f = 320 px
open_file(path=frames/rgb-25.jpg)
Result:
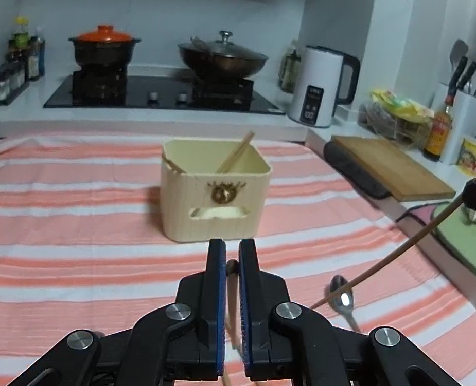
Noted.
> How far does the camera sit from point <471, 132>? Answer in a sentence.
In camera coordinates, point <471, 132> has a depth of 84.9 centimetres.
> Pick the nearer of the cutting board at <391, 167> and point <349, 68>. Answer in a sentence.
Depth-wise, of the cutting board at <391, 167> and point <349, 68>, the nearer is the cutting board at <391, 167>.
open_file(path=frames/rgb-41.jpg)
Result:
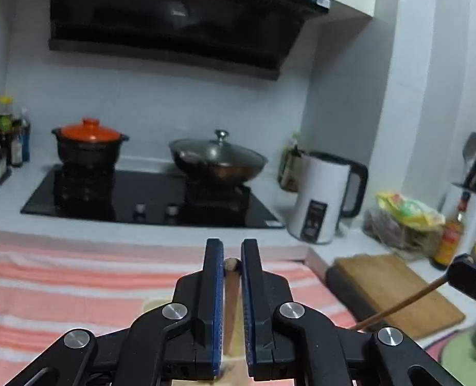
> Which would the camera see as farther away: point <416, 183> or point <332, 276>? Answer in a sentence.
Between point <416, 183> and point <332, 276>, the object deeper in the scene is point <416, 183>.
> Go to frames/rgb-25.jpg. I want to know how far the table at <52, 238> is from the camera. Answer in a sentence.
The table at <52, 238> has a depth from the camera of 43.1 centimetres.
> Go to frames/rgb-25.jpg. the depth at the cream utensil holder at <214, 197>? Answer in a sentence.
The scene depth at the cream utensil holder at <214, 197> is 46.6 centimetres.
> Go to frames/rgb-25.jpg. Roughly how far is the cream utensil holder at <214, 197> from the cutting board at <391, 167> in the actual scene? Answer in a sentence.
From the cream utensil holder at <214, 197> to the cutting board at <391, 167> it is 49.1 centimetres.
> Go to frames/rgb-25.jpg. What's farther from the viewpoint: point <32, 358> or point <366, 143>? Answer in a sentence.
Between point <366, 143> and point <32, 358>, the one that lies farther from the camera is point <366, 143>.
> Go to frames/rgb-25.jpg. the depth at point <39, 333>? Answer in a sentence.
Point <39, 333> has a depth from the camera of 29.6 centimetres.
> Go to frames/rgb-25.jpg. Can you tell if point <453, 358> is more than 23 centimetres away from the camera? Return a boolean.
true
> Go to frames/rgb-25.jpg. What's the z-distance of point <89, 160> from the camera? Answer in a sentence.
The distance from the camera to point <89, 160> is 65.3 centimetres.
